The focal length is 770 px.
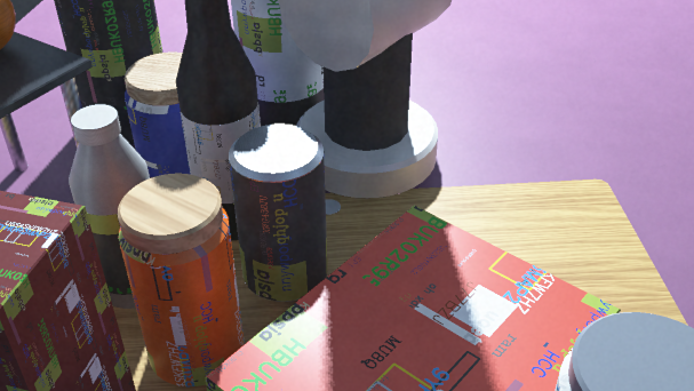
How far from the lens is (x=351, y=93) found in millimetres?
639

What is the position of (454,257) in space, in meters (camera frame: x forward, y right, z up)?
(0.531, 0.073, -0.042)

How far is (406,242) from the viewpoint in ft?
1.781

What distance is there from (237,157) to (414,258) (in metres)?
0.139

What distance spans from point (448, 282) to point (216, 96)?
20.8 cm

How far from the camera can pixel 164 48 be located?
0.897m

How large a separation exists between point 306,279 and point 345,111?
0.159m

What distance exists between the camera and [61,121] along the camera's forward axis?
77.7cm

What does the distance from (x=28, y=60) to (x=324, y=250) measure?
273 mm

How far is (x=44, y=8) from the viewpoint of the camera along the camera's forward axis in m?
0.987

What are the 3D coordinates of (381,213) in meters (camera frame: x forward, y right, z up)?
(0.661, 0.029, -0.015)

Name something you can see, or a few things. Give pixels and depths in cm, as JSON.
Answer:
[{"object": "box", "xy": [411, 353], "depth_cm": 46.7}, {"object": "bottle", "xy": [213, 77], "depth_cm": 54.3}]

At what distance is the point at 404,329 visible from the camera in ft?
1.579

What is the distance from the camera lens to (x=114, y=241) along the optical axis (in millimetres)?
534

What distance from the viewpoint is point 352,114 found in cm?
65.2
